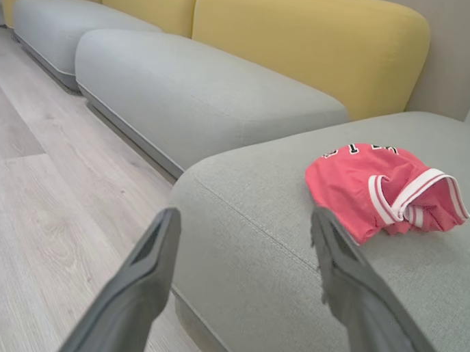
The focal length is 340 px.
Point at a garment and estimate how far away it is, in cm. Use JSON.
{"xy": [364, 171], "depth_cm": 45.6}
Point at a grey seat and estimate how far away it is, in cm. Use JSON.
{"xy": [464, 275], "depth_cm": 42.7}
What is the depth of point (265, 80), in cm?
114.6
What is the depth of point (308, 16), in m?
1.290
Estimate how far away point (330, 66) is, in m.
1.250
